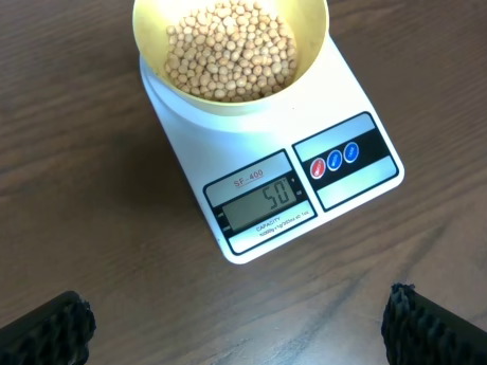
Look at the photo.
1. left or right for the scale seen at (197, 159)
Left.
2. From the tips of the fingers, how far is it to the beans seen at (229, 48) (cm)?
20 cm.
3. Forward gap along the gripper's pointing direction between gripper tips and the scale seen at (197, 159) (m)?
0.16 m.
